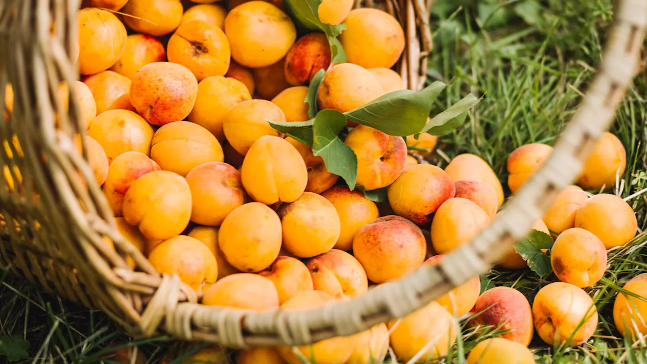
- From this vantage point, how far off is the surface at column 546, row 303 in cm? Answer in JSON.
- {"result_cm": 52.0}
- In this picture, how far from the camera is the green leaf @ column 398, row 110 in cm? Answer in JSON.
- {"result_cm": 51.9}
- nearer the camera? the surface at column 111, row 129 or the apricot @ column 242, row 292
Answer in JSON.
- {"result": "apricot @ column 242, row 292"}
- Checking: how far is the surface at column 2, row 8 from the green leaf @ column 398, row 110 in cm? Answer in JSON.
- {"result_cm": 25.6}
